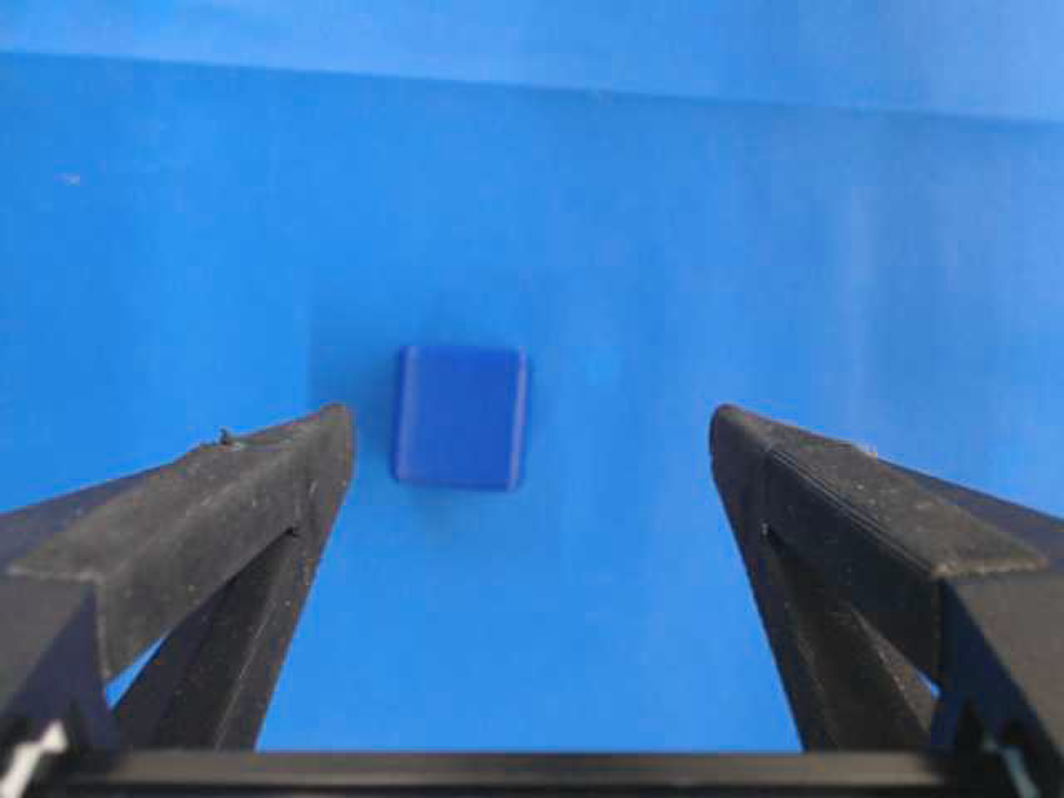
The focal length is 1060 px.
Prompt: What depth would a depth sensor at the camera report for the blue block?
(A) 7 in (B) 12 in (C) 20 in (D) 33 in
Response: (B)

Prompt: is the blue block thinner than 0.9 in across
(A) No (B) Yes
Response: (A)

